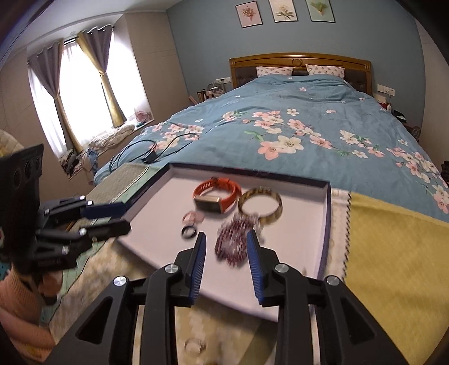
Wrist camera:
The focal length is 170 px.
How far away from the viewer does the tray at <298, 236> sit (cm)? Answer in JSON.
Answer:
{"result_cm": 19.4}
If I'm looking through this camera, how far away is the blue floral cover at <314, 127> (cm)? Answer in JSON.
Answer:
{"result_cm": 62.7}
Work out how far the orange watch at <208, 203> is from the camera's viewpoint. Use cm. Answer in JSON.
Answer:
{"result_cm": 24.0}
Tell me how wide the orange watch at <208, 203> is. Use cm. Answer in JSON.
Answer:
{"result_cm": 7.1}
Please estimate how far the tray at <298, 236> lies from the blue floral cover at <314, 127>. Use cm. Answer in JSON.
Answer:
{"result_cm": 62.1}
